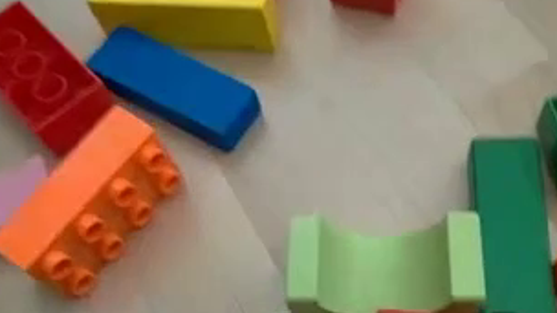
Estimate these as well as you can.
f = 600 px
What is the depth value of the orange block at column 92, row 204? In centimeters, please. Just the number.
20.1
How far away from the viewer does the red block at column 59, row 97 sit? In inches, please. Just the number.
8.9
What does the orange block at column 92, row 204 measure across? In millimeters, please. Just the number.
34
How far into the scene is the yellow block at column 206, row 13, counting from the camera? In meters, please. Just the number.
0.240
